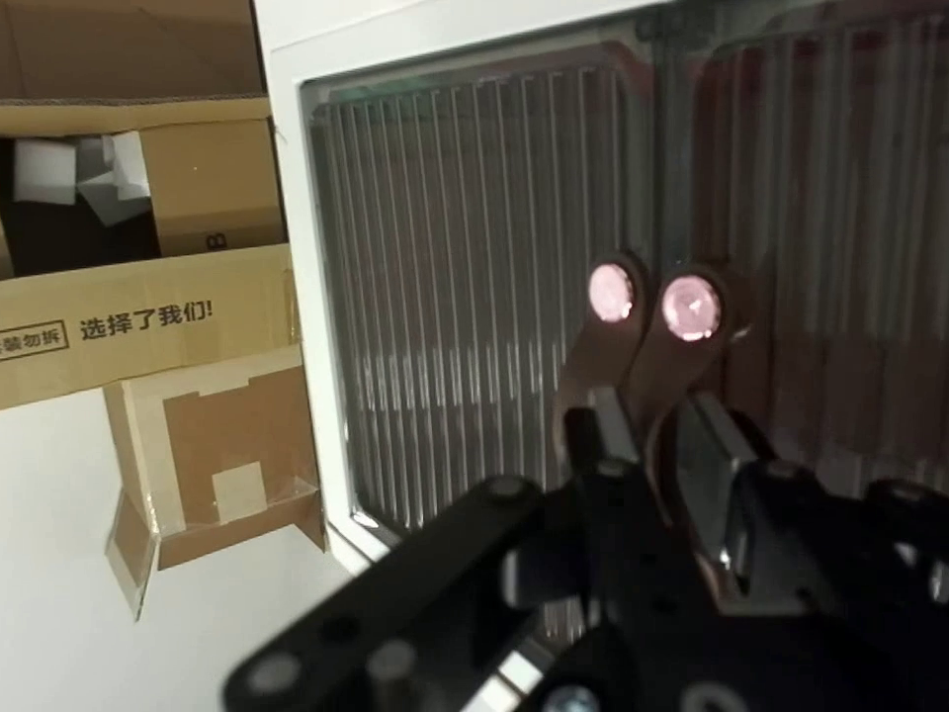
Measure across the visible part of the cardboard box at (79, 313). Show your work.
True size ≈ 17.0 cm
Edge pixels: (72, 272), (92, 387)
Apparent size = sqrt((92 - 72)^2 + (387 - 272)^2) = 117 px
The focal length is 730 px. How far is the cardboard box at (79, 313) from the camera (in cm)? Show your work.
Distance = focal length * true size / apparent size = 730 * 17.0 / 117 = 106.1 cm
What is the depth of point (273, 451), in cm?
128.9
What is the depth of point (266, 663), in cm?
8.4
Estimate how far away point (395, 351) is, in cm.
30.7
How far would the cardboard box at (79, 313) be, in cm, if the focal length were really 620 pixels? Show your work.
Distance = focal length * true size / apparent size = 620 * 17.0 / 117 = 90.1 cm
